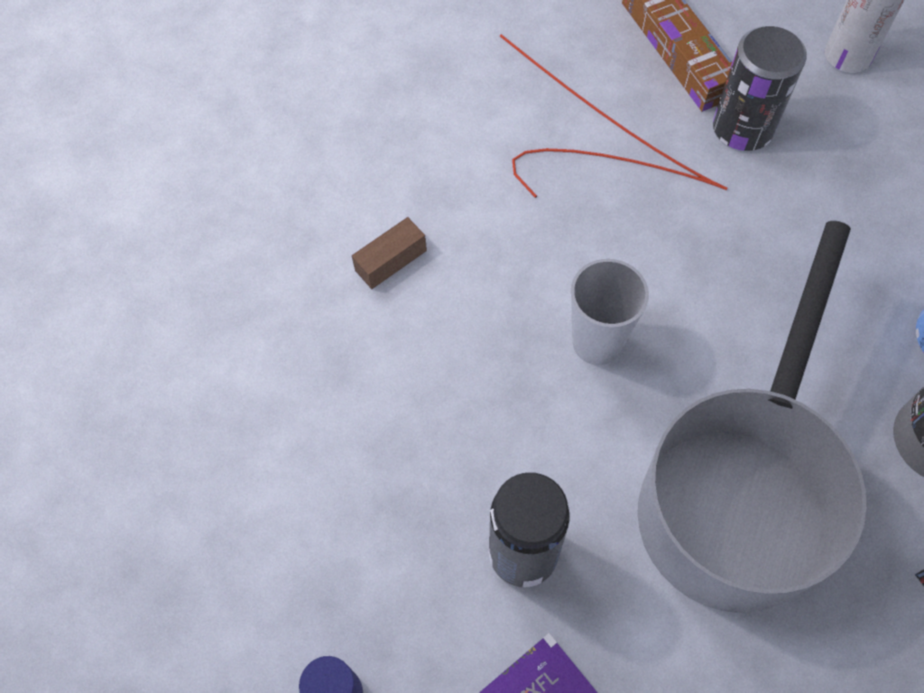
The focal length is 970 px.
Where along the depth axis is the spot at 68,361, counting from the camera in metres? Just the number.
0.940

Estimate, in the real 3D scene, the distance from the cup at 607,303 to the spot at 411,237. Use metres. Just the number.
0.204

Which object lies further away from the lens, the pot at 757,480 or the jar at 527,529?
pot

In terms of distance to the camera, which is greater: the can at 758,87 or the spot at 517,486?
can at 758,87

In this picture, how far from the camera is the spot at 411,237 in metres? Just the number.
0.958

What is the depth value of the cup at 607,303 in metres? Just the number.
0.916

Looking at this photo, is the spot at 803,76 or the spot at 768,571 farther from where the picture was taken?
spot at 803,76

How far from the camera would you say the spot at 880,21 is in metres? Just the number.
1.001

